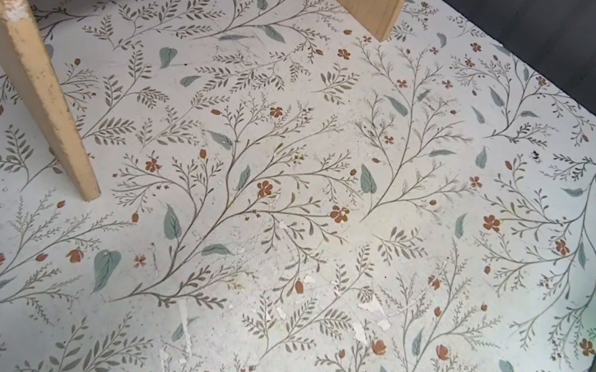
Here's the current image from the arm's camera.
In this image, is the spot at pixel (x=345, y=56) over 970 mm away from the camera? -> no
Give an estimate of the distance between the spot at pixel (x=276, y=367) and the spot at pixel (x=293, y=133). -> about 213 mm
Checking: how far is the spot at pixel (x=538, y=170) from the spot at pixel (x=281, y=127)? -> about 300 mm
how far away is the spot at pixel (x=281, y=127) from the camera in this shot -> about 439 mm
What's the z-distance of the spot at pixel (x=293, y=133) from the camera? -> about 438 mm
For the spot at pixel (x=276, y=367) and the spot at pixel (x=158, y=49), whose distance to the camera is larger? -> the spot at pixel (x=158, y=49)
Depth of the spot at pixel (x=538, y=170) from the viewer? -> about 480 mm
